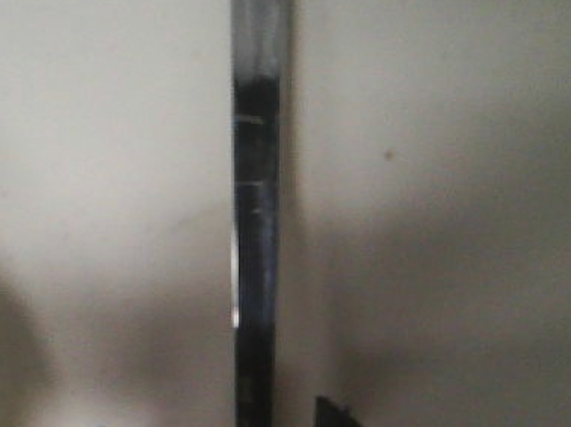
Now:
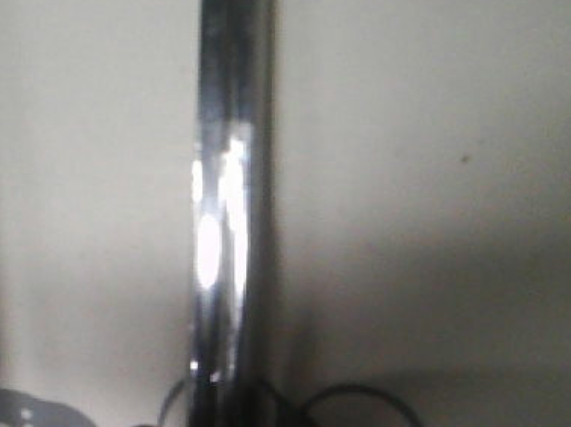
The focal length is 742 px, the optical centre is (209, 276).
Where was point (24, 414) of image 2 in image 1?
out of view
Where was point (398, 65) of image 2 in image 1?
out of view
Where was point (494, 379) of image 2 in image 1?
out of view
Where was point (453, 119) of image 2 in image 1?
out of view
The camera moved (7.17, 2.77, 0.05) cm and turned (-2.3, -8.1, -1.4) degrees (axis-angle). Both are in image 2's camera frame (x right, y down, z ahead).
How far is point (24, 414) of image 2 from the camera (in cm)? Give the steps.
Match in image 1: out of view, so can't triangulate
Depth by eye ≈ 14.2 cm
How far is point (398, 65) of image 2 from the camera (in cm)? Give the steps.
Match in image 1: out of view, so can't triangulate
Depth by eye ≈ 10.6 cm
